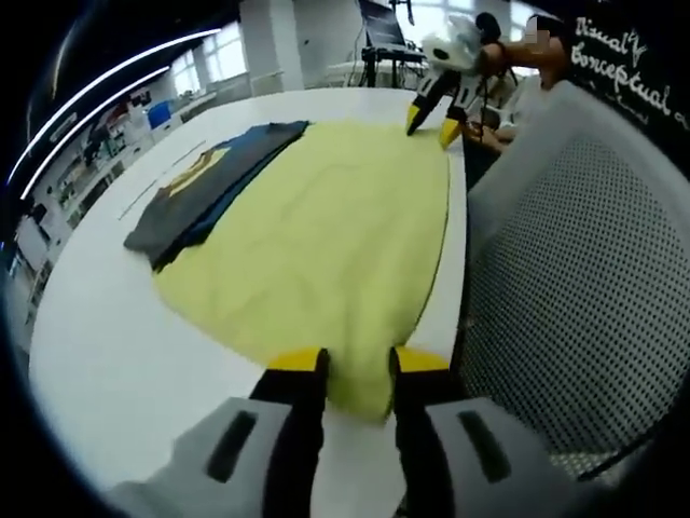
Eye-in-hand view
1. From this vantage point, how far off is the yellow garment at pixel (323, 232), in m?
In camera coordinates, the yellow garment at pixel (323, 232) has a depth of 0.190 metres.
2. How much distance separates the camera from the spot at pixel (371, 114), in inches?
The spot at pixel (371, 114) has a depth from the camera of 15.5 inches.
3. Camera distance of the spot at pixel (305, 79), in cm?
In camera coordinates, the spot at pixel (305, 79) has a depth of 393.3 centimetres.
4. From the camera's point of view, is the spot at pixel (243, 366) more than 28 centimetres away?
Nope.
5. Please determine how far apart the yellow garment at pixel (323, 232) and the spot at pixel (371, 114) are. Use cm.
As the crow flies, the yellow garment at pixel (323, 232) to the spot at pixel (371, 114) is 33.4 centimetres.
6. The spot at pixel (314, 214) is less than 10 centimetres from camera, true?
Nope.
